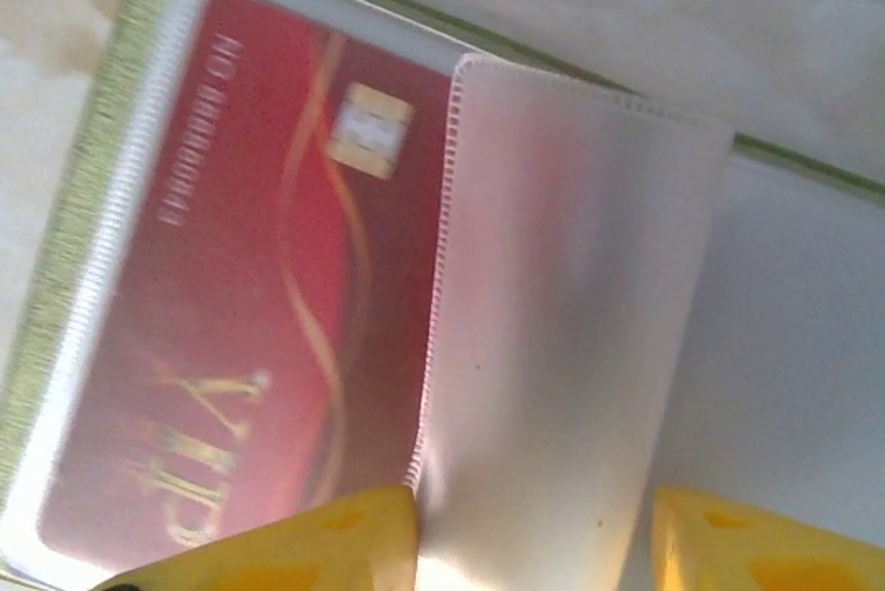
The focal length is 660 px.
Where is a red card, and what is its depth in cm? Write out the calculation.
Position in the image: (253, 390)
Opposite edges: (124, 264), (423, 360)
Size in the image = √((423 − 124)² + (360 − 264)²) = 314 px
Physical size ≈ 4.9 cm
Distance from the camera = focal length × physical size ÷ size in the image = 660 × 4.9 ÷ 314 = 10.3 cm
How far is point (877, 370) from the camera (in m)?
0.104
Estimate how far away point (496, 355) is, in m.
0.090
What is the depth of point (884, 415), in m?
0.103
